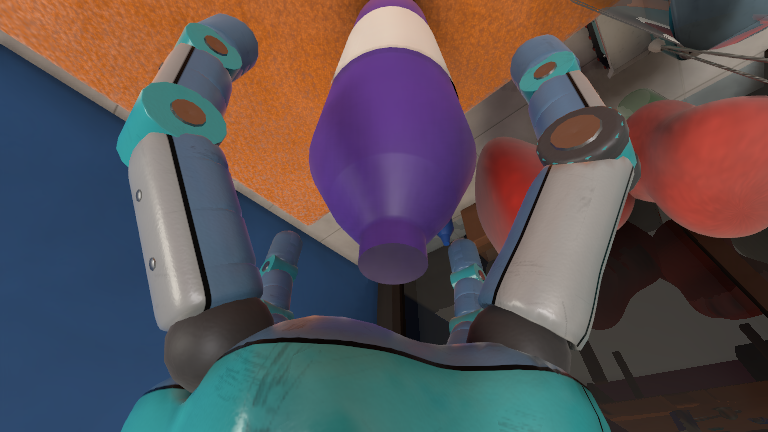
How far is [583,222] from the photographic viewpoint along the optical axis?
0.05 m

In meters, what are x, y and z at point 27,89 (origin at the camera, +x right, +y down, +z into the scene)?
(-1.173, -0.416, 0.947)

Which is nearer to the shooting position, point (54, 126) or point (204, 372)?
point (204, 372)

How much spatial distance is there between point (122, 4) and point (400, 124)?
33.6 centimetres

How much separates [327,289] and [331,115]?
4.925ft

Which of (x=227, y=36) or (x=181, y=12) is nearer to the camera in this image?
(x=227, y=36)

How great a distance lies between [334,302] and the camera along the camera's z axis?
1513 mm

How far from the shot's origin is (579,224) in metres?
0.05

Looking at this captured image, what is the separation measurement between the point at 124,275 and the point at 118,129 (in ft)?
1.94

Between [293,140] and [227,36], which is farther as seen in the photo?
[293,140]

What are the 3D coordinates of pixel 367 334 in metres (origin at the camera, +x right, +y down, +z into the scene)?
(-0.002, 0.015, 0.035)

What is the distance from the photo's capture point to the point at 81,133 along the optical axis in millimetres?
1004

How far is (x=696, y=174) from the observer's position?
558 millimetres

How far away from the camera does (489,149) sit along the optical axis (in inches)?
31.86

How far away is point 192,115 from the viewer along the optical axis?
0.06 m

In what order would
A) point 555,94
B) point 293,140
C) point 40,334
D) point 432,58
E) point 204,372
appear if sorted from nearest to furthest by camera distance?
point 204,372 < point 555,94 < point 432,58 < point 293,140 < point 40,334

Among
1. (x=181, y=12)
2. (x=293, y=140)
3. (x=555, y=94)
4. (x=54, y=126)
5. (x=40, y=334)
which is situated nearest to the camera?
(x=555, y=94)

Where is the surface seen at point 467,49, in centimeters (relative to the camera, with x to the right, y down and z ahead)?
(8.2, -16.4, 28.4)

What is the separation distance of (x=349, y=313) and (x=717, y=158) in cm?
144.7

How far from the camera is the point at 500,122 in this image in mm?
1121

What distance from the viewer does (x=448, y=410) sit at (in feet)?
0.10

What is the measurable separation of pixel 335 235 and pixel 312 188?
1.21 meters

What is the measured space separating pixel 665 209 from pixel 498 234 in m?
0.37
